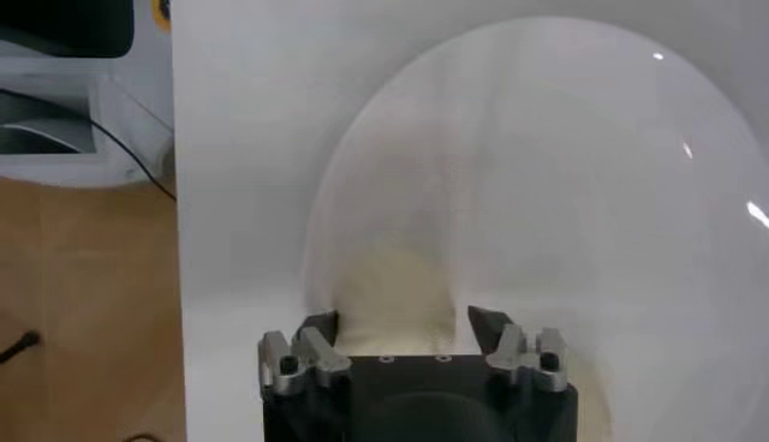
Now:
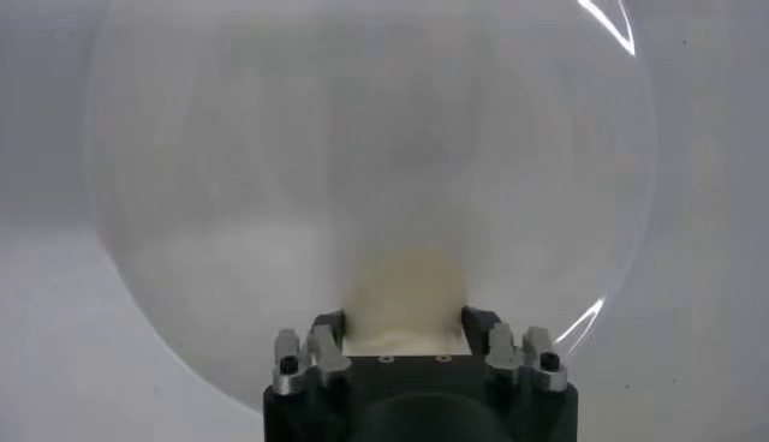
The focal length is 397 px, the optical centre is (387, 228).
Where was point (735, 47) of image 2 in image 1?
out of view
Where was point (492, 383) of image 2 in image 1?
on the gripper
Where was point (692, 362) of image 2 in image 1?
out of view
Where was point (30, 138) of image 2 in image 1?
[251, 247]
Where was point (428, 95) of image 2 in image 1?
[569, 216]
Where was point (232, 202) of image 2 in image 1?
[402, 305]
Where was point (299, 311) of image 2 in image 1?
hidden
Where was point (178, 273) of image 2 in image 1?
hidden
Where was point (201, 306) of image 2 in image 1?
hidden
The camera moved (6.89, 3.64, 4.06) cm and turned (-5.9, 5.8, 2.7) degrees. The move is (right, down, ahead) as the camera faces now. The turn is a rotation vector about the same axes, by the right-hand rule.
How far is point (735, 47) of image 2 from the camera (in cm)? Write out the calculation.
In image 1: out of view, so can't triangulate
Depth by eye ≈ 27.3 cm
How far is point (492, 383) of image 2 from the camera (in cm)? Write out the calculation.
In image 1: it moves with the camera, so can't triangulate
Depth by eye ≈ 15.1 cm
